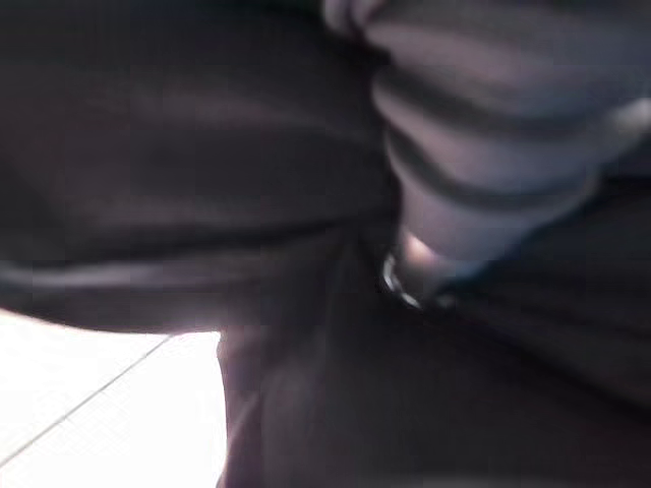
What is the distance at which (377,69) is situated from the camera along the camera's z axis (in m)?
0.07

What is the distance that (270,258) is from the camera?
0.11m

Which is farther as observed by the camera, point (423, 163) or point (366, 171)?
point (366, 171)

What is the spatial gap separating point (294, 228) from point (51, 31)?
0.239 ft

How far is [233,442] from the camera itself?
0.14 meters

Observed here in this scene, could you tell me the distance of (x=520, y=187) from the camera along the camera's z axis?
6.0cm

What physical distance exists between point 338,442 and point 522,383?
0.06 meters

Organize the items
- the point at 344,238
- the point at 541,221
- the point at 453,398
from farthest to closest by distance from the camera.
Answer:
the point at 344,238 → the point at 453,398 → the point at 541,221

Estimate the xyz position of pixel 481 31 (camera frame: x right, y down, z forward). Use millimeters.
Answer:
(21, -32, 44)

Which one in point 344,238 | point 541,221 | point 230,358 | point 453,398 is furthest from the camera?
point 230,358

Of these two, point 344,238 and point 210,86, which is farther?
point 344,238

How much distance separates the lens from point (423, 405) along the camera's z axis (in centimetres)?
8.8

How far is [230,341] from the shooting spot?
0.491ft

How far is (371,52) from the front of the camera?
0.07m

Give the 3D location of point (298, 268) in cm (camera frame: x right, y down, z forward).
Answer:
(-1.3, 0.3, 11.7)

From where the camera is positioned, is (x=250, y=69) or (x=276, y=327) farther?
(x=276, y=327)

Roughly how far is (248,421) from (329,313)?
0.203 feet

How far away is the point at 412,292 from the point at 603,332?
0.05m

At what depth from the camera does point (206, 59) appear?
7.4 cm

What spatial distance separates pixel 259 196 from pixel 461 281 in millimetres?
69

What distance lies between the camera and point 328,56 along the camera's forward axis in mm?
75

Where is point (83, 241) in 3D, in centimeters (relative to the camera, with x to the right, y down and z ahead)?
(-7.5, -0.6, 9.5)
